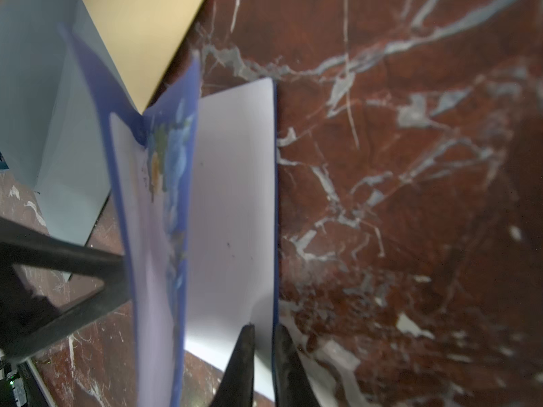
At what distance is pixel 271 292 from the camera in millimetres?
94

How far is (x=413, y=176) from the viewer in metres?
0.068

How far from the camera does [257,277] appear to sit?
0.318 ft

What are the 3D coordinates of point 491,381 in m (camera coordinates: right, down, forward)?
(0.059, 0.045, 0.064)

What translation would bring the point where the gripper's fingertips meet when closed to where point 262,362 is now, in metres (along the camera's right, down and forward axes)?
(-0.001, 0.014, 0.005)

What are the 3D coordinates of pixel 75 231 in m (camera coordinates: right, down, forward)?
(-0.172, 0.023, 0.194)

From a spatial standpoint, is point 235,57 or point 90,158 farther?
point 90,158

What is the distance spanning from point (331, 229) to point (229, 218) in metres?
0.045

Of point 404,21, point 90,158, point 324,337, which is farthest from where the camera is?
point 90,158

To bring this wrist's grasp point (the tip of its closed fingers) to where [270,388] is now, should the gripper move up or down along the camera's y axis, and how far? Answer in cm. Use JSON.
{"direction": "down", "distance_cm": 2.5}

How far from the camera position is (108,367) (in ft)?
0.612

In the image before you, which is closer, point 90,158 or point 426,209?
point 426,209

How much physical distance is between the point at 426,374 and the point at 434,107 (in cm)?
7.4

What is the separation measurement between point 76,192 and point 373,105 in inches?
8.98

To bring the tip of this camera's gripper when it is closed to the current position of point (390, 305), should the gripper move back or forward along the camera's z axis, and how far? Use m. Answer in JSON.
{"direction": "back", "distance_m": 0.020}

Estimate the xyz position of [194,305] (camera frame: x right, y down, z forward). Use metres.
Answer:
(-0.041, 0.051, 0.120)

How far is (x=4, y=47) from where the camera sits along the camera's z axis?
0.165 metres

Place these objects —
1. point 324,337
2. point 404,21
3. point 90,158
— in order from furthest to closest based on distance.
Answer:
1. point 90,158
2. point 324,337
3. point 404,21

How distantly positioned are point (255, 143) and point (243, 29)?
0.043 meters

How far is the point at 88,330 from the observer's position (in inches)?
7.90

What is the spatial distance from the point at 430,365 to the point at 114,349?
215 mm

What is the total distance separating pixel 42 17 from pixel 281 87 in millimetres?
202

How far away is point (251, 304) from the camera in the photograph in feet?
0.328

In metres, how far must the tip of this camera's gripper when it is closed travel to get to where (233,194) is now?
0.057

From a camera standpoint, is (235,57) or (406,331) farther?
(235,57)

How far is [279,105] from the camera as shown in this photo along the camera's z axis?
0.287 ft

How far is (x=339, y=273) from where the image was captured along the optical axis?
0.268 ft
